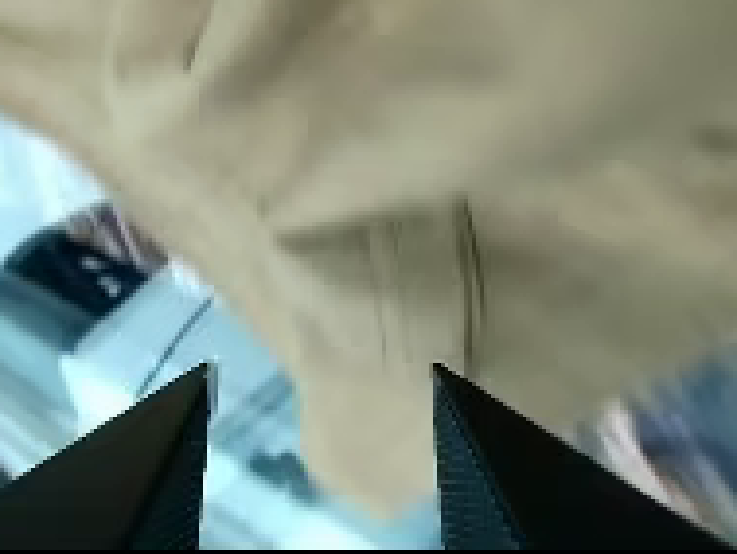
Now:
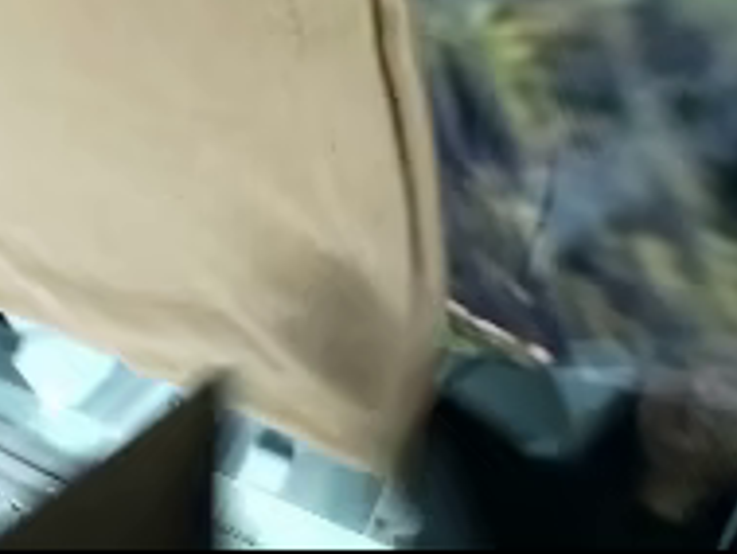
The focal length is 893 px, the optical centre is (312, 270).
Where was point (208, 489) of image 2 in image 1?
on the gripper
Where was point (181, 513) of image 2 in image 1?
on the gripper
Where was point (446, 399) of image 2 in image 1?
on the gripper
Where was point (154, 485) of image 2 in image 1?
on the gripper
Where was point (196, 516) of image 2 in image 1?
on the gripper
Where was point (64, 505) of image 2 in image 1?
on the gripper
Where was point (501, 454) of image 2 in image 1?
on the gripper
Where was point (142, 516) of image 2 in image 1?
on the gripper
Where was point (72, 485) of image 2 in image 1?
on the gripper
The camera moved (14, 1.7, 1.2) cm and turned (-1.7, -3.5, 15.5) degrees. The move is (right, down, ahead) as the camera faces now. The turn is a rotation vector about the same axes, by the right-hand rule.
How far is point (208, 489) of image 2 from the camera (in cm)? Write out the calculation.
Match in image 1: it moves with the camera, so can't triangulate
Depth by eye ~ 16.2 cm
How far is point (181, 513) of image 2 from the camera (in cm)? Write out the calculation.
Match in image 1: it moves with the camera, so can't triangulate
Depth by eye ~ 14.3 cm
